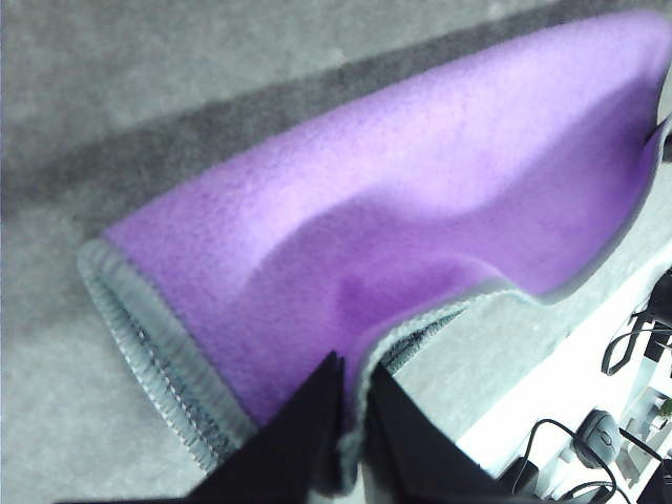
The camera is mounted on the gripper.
Next, the distance between the spot at (x=354, y=75) and the spot at (x=486, y=419). In meters, please.
About 0.286 m, straight-line.
how far is the spot at (x=447, y=462) from the spot at (x=355, y=153) in real life
In meters, please.
They're about 0.094 m apart.
Please determine how far apart the spot at (x=112, y=439) and the spot at (x=488, y=142) are. In meters, please.
~0.163 m
Estimate the distance from the camera to the spot at (x=488, y=142). In meters, please.
Roughly 0.187 m from the viewpoint.
Tell me how far into the scene the spot at (x=355, y=153) sits, measured from the camera. In meters, please.
Estimated at 0.144 m.
Checking: how far is the spot at (x=354, y=75) from my camera right now? In meters, please.
Depth: 0.139 m.
whether the spot at (x=112, y=439) is farther from the viewer than the spot at (x=447, y=462)
Answer yes or no.
Yes
